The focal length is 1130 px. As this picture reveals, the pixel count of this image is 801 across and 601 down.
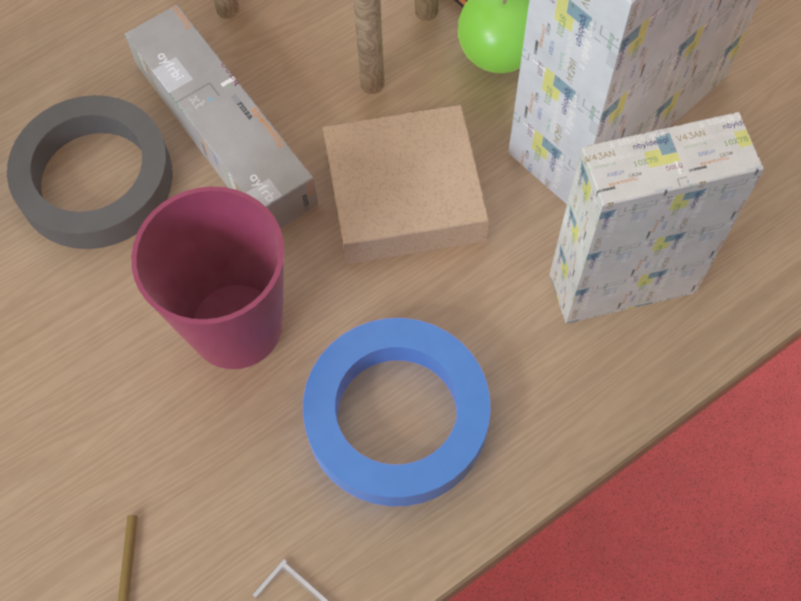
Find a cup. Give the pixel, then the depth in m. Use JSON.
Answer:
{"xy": [214, 273], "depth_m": 0.734}

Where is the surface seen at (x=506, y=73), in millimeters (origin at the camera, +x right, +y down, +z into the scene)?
(77, -165, 820)

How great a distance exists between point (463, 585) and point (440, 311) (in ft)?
0.580

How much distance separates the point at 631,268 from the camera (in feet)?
2.230

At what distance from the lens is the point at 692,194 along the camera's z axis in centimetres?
60.6

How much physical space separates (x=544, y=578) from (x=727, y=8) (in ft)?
2.494

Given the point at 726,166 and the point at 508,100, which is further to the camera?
the point at 508,100

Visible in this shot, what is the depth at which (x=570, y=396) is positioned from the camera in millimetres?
721

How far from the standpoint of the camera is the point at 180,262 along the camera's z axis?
0.701 metres

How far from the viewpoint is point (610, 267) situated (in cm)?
67.0

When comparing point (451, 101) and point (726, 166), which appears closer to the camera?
point (726, 166)

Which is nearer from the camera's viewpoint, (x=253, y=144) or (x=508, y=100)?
(x=253, y=144)

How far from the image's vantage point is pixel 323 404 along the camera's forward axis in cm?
69.6

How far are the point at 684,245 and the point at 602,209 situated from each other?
9.8 centimetres

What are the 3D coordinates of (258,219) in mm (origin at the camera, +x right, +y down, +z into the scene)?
(-84, -48, 669)

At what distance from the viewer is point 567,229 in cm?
67.7

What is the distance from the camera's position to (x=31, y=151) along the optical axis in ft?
2.532

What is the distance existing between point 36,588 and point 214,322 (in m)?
0.204
